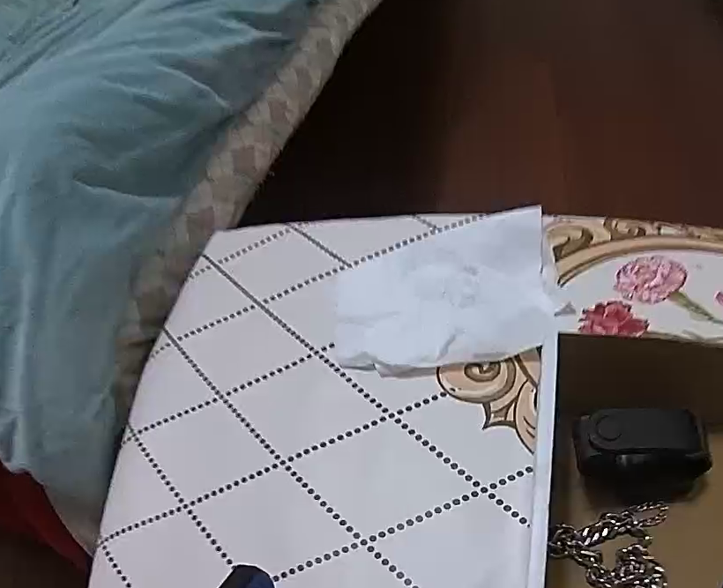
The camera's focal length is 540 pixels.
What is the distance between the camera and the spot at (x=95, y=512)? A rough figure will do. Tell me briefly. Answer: Maybe 30 cm.
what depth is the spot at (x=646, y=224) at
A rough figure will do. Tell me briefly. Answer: That's 32 cm.
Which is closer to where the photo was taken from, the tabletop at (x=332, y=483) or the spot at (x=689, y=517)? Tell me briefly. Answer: I'd say the spot at (x=689, y=517).
